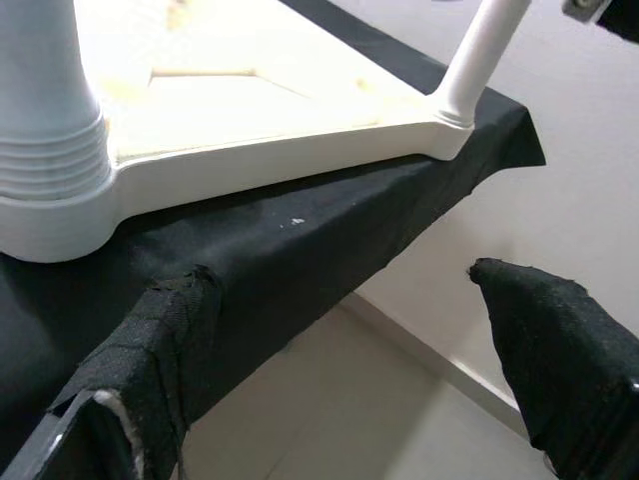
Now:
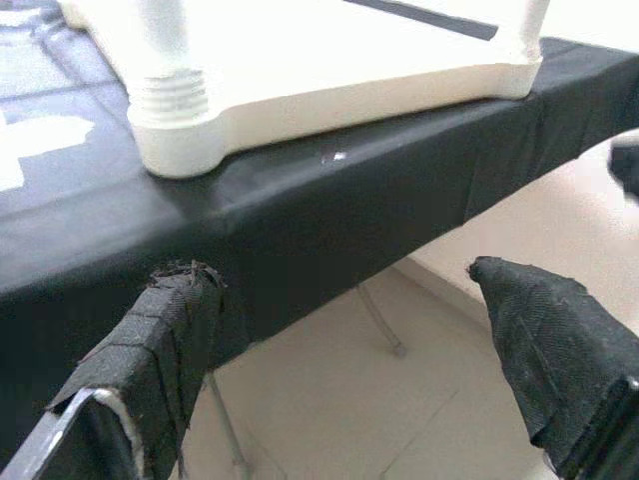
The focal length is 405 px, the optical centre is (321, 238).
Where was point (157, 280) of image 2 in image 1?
on the gripper
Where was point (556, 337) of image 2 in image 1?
on the gripper
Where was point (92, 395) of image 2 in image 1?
on the gripper
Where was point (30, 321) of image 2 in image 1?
out of view
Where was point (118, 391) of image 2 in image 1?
on the gripper
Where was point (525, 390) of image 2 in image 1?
on the gripper
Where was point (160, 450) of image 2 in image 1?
on the gripper
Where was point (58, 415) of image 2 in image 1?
on the gripper
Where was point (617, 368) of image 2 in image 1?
on the gripper
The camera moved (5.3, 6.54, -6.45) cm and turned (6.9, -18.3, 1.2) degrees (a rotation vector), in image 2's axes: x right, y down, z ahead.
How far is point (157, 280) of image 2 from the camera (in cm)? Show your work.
In image 1: it moves with the camera, so can't triangulate
Depth by eye ≈ 8.5 cm
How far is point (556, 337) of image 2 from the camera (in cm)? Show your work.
In image 1: it moves with the camera, so can't triangulate
Depth by eye ≈ 7.3 cm
